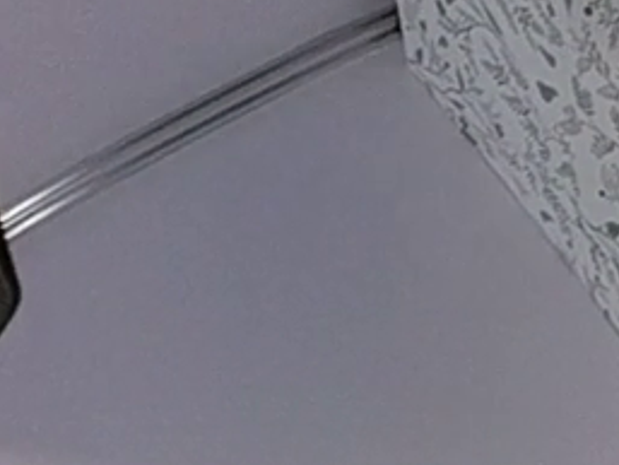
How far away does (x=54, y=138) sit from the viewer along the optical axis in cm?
89.0

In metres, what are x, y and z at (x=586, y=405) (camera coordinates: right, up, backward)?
(0.238, -0.148, -0.668)

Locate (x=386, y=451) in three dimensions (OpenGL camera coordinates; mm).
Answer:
(65, -189, -689)

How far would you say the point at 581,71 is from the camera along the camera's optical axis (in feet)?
1.748

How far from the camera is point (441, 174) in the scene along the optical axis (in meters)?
0.839

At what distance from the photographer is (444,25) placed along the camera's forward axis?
29.36 inches

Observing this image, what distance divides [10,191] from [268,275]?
0.335 metres

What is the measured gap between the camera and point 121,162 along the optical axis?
93.2cm

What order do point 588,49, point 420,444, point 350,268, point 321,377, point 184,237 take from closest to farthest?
1. point 588,49
2. point 420,444
3. point 321,377
4. point 350,268
5. point 184,237

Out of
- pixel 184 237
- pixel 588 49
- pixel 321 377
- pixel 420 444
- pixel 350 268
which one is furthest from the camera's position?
pixel 184 237

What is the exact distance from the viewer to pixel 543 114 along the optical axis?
2.070 ft

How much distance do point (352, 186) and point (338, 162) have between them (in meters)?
0.039

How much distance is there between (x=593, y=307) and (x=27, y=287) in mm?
600

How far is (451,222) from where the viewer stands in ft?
2.640

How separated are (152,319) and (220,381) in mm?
108

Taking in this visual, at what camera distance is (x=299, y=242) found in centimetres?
83.1

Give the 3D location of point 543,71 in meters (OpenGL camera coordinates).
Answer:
(0.172, 0.124, -0.593)

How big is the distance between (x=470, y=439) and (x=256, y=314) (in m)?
0.244

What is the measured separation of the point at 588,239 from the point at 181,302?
15.84 inches

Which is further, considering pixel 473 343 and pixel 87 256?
pixel 87 256

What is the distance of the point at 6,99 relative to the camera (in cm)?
82.5

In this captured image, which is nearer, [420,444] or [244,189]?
[420,444]
